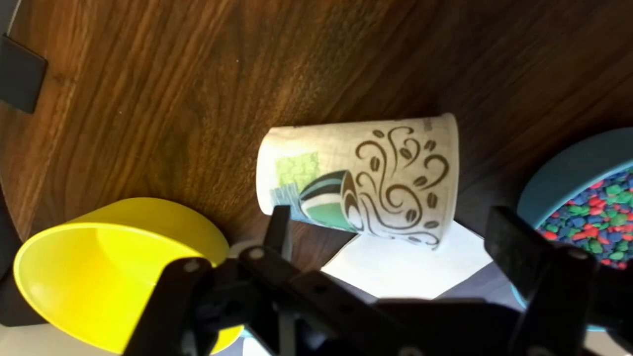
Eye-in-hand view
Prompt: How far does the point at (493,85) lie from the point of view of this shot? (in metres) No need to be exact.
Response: 0.24 m

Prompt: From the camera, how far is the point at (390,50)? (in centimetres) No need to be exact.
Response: 23 cm

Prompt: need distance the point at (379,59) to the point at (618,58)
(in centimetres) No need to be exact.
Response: 15 cm

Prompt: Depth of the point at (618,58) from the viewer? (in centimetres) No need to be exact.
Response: 22 cm

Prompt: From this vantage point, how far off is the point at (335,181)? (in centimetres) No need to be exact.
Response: 22 cm

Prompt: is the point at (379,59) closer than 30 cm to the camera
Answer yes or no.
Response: yes

